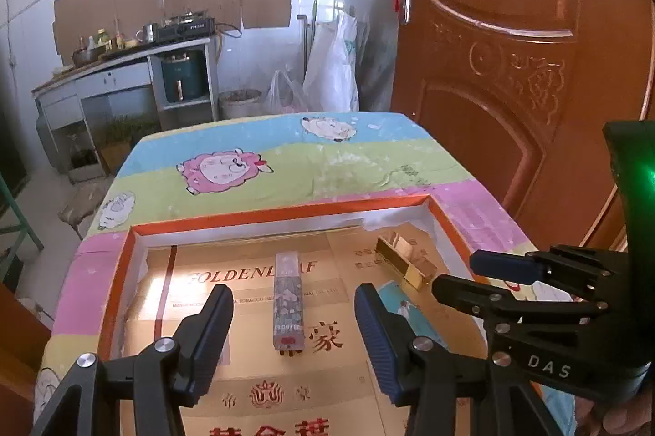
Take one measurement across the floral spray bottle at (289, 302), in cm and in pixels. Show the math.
Real span ≈ 2.0 cm
Endpoints: (273, 303), (303, 302)
Span in pixels = √((303 - 273)² + (303 - 302)²) = 30 px
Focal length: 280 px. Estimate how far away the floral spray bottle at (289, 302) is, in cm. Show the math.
Distance = focal length × real span / span in pixels = 280 × 2.0 / 30 = 18.7 cm
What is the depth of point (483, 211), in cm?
29.9
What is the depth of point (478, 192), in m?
0.330
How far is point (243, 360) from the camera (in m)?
0.172
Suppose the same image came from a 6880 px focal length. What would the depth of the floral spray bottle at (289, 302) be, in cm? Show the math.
Distance = focal length × real span / span in pixels = 6880 × 2.0 / 30 = 458.7 cm
